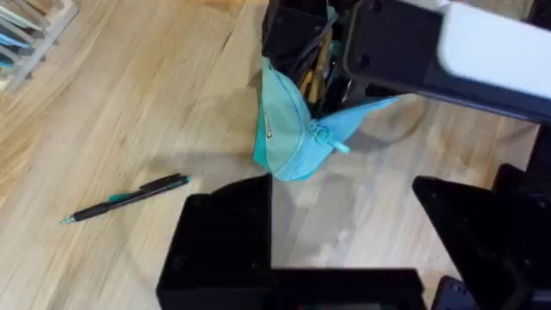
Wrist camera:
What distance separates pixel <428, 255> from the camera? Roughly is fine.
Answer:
41cm or so.
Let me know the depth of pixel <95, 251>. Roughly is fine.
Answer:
It's 35cm away.
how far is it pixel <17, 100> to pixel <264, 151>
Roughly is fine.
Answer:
Just about 29cm.
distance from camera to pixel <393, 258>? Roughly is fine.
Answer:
40cm or so.
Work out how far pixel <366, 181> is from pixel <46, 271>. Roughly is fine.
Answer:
Roughly 39cm in a straight line.
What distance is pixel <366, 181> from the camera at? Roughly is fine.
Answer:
41cm or so.
